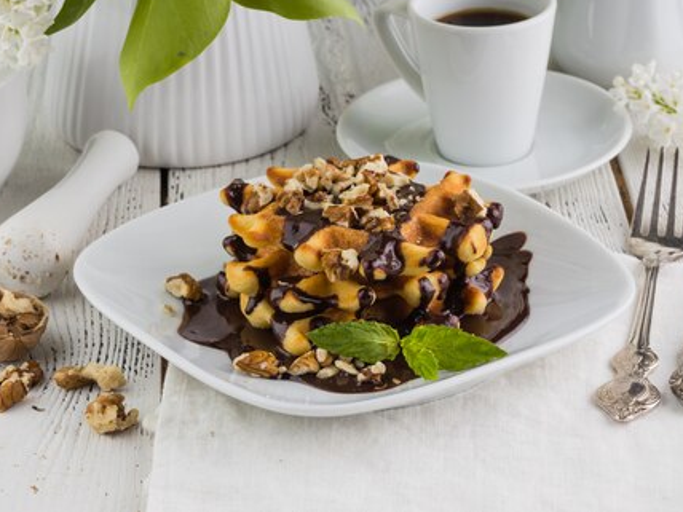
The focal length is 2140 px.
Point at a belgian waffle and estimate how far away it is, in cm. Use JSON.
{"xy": [356, 248], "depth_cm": 80.1}
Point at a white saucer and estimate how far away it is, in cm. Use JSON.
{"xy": [552, 152], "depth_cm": 99.1}
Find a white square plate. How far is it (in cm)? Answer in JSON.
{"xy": [200, 251], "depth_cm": 88.0}
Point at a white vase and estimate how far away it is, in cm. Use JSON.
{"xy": [192, 98], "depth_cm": 96.9}
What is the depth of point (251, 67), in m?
0.975
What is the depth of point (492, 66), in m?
0.949
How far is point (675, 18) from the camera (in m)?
1.033
